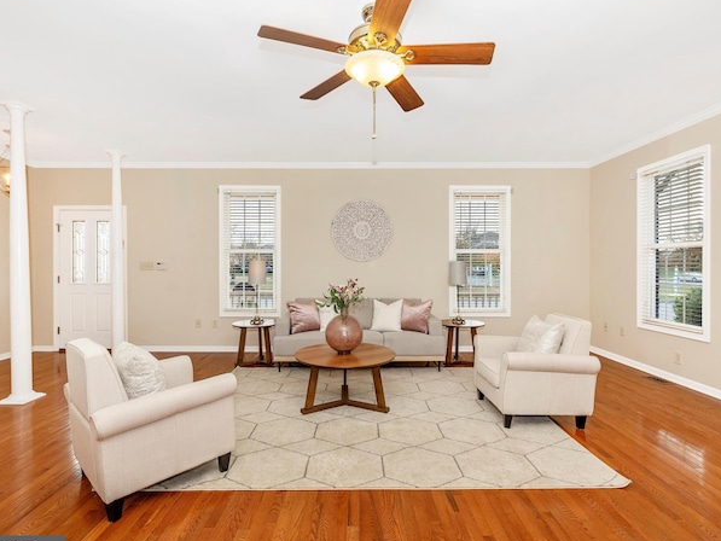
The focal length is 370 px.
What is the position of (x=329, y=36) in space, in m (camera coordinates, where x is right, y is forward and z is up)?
(-0.22, 2.54, 1.60)

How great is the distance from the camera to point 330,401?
11.3 feet

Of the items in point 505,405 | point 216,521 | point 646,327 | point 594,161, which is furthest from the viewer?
point 594,161

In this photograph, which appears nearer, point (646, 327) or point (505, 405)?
point (505, 405)

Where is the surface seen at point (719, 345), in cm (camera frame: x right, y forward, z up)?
(348, 358, -74)

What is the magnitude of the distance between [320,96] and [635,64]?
2.41 metres

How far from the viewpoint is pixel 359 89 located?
10.7ft

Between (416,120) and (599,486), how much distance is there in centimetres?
345

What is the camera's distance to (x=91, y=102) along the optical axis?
3441 millimetres

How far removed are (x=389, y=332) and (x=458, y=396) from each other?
1.25 meters

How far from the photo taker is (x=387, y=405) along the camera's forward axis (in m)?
3.36

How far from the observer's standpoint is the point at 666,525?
5.93 feet

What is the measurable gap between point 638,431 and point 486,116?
3103 mm

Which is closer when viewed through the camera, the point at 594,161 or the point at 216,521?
the point at 216,521

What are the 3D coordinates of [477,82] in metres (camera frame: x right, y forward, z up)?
(0.97, 3.08, 1.56)

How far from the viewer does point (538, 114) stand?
3740 millimetres

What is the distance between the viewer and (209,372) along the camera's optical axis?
438 centimetres

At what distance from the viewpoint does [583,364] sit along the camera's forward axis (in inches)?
109

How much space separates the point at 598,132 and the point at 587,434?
133 inches

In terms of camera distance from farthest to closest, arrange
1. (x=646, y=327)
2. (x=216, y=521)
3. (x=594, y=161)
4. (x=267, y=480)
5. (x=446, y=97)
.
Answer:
(x=594, y=161), (x=646, y=327), (x=446, y=97), (x=267, y=480), (x=216, y=521)

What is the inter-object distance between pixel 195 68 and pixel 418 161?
331 centimetres

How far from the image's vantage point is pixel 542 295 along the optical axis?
5.50 meters

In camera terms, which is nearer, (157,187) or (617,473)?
(617,473)
